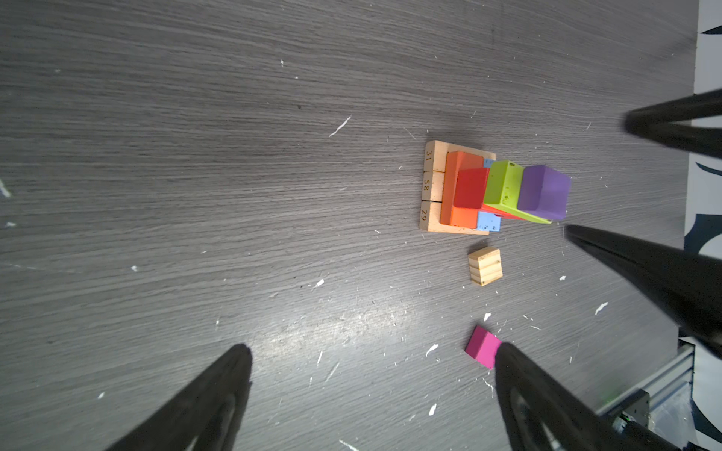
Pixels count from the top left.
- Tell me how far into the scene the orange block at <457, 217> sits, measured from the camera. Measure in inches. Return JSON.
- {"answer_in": 8.5}
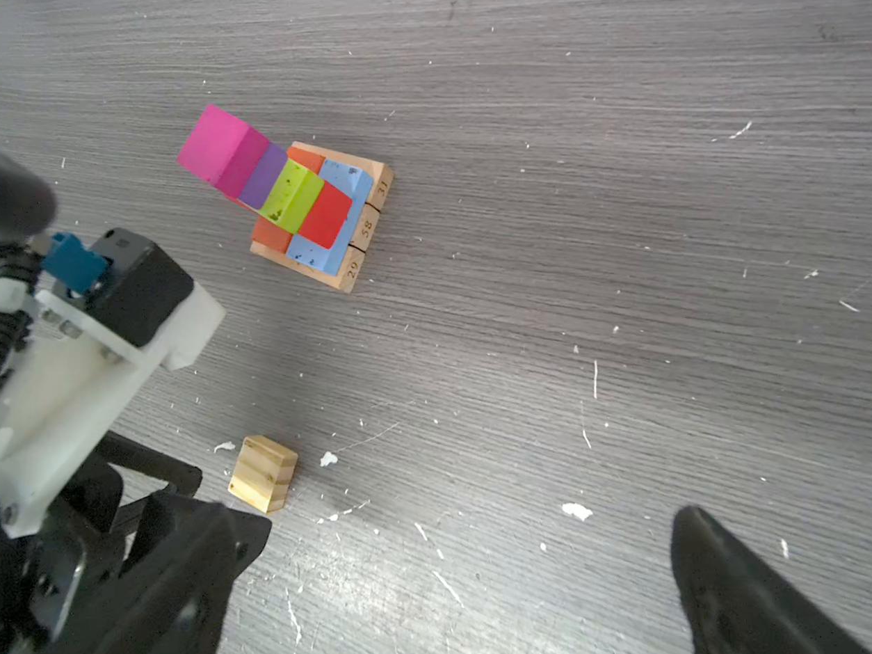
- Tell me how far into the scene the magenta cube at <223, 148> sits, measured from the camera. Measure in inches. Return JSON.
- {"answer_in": 8.1}
